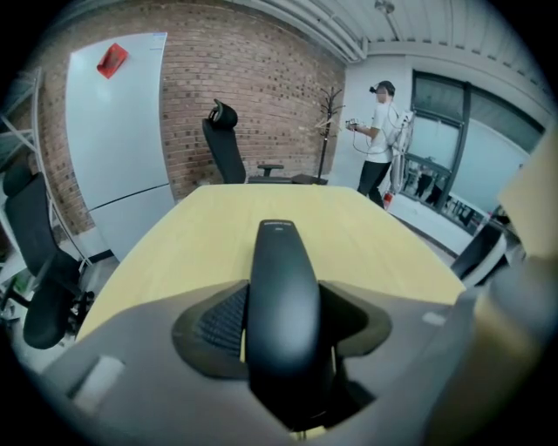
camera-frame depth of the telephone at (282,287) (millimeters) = 85
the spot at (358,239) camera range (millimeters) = 225
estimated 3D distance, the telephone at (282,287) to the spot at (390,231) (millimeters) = 302
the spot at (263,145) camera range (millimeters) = 1386
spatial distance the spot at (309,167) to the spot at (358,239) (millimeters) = 2067
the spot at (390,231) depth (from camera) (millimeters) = 252
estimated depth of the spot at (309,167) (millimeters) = 2067
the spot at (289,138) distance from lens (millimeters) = 1556
